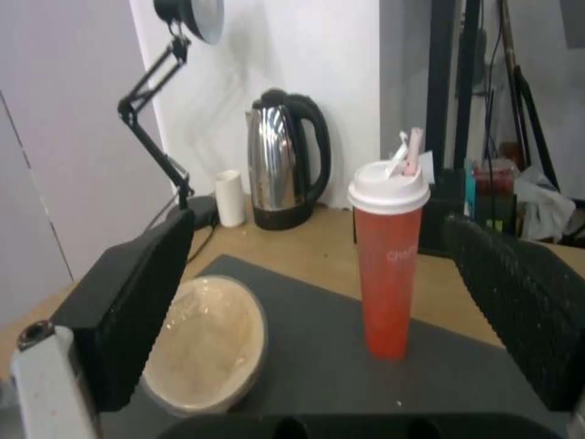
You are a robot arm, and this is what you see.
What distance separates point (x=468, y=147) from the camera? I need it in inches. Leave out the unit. 55.6
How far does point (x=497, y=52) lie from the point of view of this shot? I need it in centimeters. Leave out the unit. 207.0
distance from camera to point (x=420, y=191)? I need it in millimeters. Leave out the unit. 316
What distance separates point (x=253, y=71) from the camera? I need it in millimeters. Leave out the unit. 789
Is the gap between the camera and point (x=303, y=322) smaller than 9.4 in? nope
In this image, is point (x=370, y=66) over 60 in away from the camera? nope
